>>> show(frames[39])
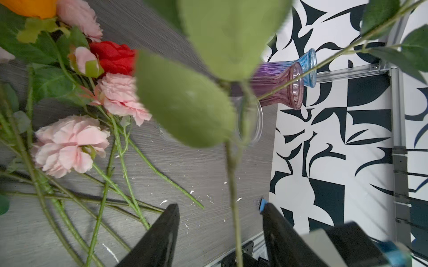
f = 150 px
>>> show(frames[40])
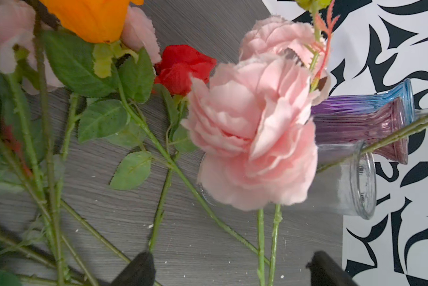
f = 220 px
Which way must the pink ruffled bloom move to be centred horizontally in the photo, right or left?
right
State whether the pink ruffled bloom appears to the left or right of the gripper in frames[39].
left
